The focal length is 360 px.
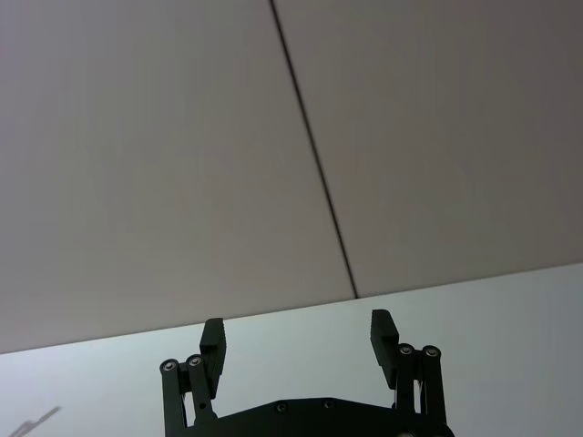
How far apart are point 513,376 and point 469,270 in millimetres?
130

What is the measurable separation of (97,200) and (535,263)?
0.496 m

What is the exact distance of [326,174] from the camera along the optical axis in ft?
1.208

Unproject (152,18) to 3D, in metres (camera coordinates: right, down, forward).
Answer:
(-0.131, -0.191, 0.339)

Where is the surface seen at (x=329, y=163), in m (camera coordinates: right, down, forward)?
(0.040, -0.056, 0.363)

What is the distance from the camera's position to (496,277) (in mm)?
376

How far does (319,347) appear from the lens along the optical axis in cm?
36.4

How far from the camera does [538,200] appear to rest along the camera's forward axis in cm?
33.6

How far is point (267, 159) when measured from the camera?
0.375 m

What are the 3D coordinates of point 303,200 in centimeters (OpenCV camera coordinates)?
(1.5, -1.9, 38.5)

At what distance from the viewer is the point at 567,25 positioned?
27.8cm

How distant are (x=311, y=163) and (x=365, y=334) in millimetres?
181

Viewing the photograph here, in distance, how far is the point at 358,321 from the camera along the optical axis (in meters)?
0.378

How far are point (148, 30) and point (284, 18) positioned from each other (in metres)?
0.136

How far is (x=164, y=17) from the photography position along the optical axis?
1.102 ft

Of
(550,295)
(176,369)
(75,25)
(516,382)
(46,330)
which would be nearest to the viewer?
(176,369)

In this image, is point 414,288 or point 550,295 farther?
point 414,288

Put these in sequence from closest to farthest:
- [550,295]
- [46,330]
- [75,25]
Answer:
[550,295], [75,25], [46,330]

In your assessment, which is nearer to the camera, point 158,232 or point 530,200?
point 530,200

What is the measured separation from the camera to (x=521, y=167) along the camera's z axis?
32.7cm

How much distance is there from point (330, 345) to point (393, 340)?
0.221m

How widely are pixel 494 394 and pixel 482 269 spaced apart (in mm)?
148

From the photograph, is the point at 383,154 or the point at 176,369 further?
the point at 383,154
